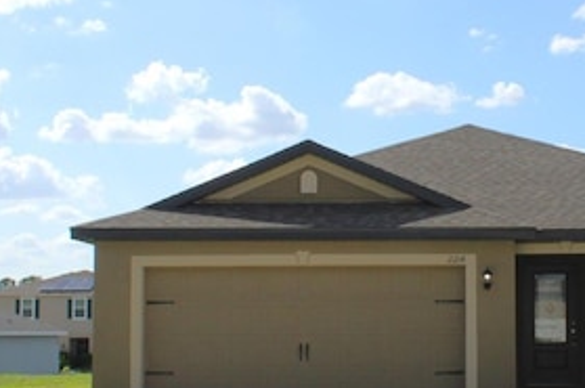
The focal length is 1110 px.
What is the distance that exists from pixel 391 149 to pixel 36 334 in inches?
1179

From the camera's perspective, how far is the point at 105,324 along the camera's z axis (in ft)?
56.9

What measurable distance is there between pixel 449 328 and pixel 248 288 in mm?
3139

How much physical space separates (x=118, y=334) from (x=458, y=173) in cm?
698

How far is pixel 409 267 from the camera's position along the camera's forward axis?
16.9 meters

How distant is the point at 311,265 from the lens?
1704cm

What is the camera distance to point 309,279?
56.1 feet

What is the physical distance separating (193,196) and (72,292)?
49450 mm

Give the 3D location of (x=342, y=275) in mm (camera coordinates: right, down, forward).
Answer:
(772, 1252, 17039)

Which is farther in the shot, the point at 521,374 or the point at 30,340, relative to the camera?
the point at 30,340

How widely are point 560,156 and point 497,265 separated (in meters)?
5.98

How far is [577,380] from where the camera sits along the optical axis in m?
18.9

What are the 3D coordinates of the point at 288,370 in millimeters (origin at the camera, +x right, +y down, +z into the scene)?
(-56, 2678, 17014)

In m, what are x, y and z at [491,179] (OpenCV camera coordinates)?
(3.64, -0.27, 20.13)

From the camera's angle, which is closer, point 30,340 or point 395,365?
point 395,365

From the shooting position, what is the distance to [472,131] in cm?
2372

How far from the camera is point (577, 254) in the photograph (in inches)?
741

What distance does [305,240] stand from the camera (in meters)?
16.9

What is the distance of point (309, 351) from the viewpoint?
16962 mm

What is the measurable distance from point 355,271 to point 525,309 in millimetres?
3866
